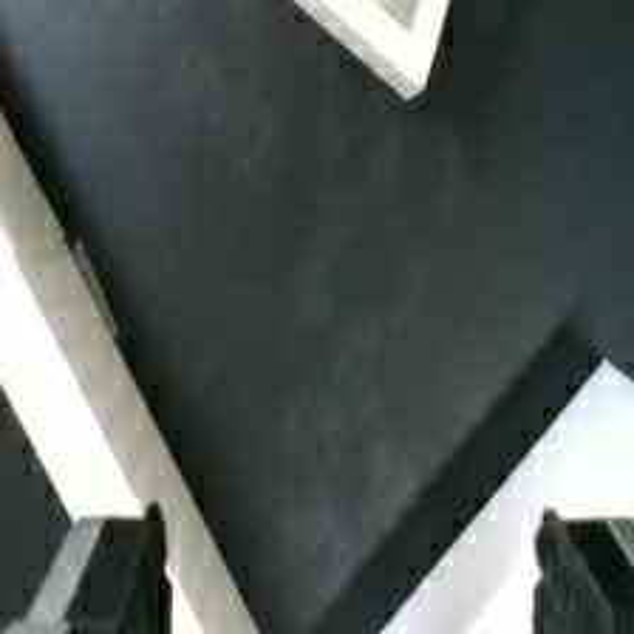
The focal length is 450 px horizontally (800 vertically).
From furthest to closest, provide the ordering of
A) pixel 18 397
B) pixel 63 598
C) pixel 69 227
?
pixel 69 227
pixel 18 397
pixel 63 598

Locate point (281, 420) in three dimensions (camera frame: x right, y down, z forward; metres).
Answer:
(-0.016, 0.024, 0.178)

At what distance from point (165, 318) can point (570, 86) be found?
0.523 feet

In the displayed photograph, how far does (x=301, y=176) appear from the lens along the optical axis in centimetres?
16.8

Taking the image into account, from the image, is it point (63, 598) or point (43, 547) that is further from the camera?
point (43, 547)

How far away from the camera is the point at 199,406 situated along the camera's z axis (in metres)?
0.177

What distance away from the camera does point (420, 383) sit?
17.7 centimetres

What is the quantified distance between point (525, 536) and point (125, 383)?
14.8cm

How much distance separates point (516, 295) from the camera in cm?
17.3

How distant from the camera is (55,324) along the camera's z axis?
0.489 feet

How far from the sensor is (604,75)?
0.538 feet

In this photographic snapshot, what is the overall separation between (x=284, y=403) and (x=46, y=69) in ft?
0.366

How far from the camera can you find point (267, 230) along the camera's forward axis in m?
0.170

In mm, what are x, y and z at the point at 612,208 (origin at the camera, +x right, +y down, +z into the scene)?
(110, -22, 169)

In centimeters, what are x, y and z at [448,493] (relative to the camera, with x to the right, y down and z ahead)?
(5.2, 4.2, 18.2)

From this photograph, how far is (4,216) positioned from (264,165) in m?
0.087

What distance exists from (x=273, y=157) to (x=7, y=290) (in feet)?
0.299

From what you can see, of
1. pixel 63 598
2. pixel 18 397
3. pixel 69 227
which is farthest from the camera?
pixel 69 227

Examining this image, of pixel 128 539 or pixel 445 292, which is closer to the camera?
pixel 128 539

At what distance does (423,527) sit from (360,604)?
3.2 cm

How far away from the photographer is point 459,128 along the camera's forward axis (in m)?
0.166

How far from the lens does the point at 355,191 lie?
16.9 centimetres
